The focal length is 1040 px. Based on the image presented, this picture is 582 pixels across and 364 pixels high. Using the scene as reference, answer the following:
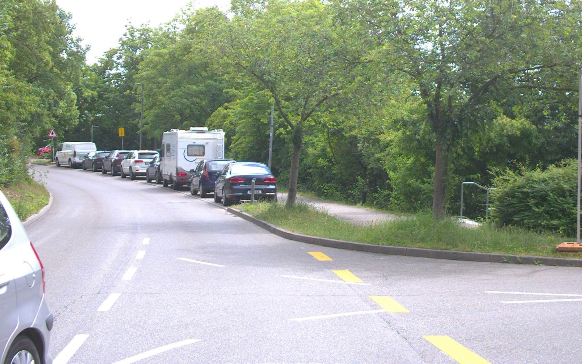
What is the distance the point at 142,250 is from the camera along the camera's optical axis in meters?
18.2

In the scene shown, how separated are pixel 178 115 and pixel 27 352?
68289mm

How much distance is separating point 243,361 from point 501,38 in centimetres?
1039

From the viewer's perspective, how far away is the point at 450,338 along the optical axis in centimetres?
952

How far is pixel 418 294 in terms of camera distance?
508 inches

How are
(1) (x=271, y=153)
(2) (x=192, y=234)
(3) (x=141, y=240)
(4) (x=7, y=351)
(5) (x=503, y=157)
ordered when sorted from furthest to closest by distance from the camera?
(1) (x=271, y=153)
(5) (x=503, y=157)
(2) (x=192, y=234)
(3) (x=141, y=240)
(4) (x=7, y=351)

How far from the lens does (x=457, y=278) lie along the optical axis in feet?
48.3

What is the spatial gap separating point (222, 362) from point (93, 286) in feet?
17.3

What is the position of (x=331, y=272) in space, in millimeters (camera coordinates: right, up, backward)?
(630, -1395, -15488)

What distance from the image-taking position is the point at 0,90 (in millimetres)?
25966

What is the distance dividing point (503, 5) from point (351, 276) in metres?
4.88

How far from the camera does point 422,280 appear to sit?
14331 millimetres

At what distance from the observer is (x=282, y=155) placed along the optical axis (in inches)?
2077

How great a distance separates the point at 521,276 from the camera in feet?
49.4

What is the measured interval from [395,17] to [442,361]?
1119cm

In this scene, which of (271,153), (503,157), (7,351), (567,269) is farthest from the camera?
(271,153)

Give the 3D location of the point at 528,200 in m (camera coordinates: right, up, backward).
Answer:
(5.15, -0.48, -22.33)

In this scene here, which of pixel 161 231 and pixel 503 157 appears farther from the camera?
pixel 503 157

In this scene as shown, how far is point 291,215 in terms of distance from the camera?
2586cm

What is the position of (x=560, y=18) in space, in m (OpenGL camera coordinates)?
(4.29, 2.52, -16.45)

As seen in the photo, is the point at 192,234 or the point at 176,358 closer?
the point at 176,358

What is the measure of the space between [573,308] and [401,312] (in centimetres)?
207

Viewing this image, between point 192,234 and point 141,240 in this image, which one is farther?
point 192,234
